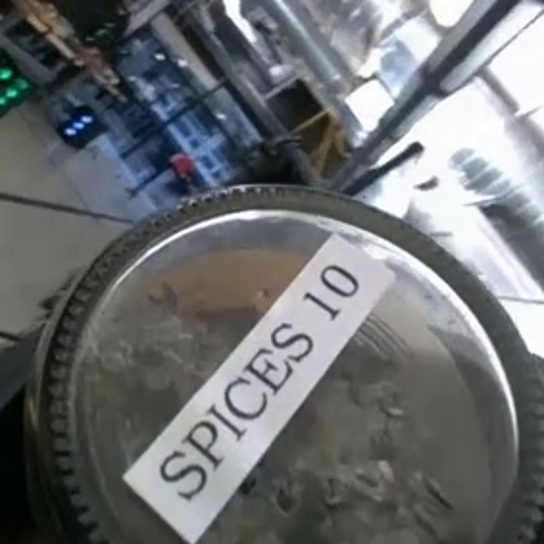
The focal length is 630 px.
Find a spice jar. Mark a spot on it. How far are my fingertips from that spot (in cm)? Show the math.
Where the fingertips would meet: at (241, 337), depth ≈ 11.0 cm
Spice jar: at (279, 379), depth ≈ 7.0 cm
Ahead = object depth − fingertip depth = 7.0 − 11.0 = -4.0 cm
Right of the fingertips ≈ 0.1 cm
Down from the fingertips ≈ -0.2 cm
Distance = √(ahead² + right² + down²) = √((-4.0)² + 0.1² + (-0.2)²) = 4.0 cm
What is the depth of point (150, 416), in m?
0.07
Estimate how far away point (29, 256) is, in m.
3.71
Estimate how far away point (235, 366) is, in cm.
7.1
